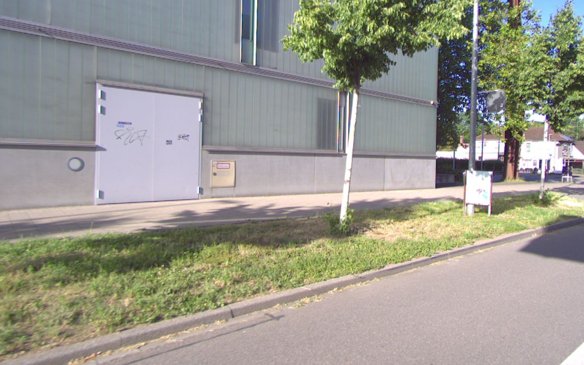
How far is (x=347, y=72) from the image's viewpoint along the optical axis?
280 inches

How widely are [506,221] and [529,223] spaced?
473 millimetres

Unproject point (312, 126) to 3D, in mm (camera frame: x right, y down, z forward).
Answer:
(693, -1817, 13350)

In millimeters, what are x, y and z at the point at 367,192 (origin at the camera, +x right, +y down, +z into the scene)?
(2739, 344, 14230)

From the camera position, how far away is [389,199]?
1252cm

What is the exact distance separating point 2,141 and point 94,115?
180 centimetres

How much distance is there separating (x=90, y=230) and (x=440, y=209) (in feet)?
27.8

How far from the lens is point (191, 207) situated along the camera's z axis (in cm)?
919

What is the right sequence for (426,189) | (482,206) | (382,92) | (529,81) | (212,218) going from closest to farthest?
(212,218), (482,206), (529,81), (382,92), (426,189)

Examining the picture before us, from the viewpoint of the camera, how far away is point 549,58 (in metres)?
13.5

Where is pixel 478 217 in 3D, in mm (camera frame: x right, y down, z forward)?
(4681, 848, 9794)

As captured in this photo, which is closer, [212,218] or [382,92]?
[212,218]

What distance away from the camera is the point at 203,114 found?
1098cm

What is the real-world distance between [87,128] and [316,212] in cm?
559

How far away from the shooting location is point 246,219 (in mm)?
8255

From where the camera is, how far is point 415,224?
840cm

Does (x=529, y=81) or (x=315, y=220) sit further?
(x=529, y=81)

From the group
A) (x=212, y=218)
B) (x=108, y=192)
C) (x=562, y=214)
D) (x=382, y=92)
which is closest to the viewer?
(x=212, y=218)

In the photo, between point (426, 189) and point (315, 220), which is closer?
point (315, 220)

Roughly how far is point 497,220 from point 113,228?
785cm

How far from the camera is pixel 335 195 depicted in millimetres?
12828

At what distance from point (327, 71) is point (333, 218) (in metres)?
2.67

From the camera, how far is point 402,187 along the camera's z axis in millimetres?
16500
